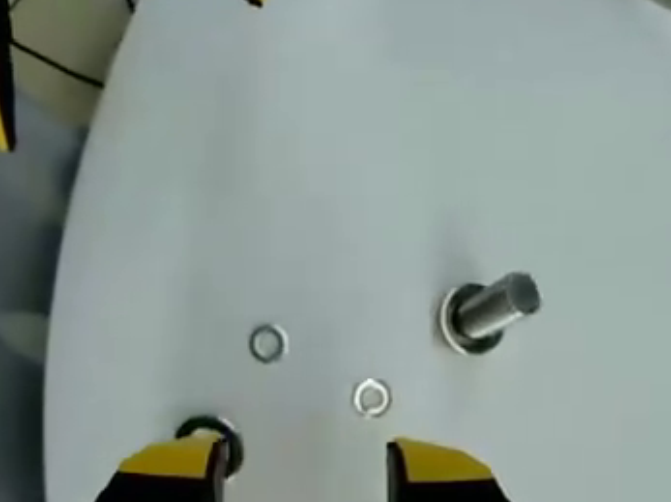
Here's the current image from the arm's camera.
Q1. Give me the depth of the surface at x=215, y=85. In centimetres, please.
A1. 24.9 centimetres from the camera.

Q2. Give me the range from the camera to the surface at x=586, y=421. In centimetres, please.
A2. Maybe 19.0 centimetres.

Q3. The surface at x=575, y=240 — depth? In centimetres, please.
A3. Looks like 22.7 centimetres.

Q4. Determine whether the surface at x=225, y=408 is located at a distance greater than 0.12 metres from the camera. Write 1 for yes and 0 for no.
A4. 1

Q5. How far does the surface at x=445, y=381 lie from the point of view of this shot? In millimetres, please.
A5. Roughly 195 millimetres from the viewpoint.

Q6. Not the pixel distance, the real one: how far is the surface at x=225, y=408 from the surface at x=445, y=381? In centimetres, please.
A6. ~11.0 centimetres

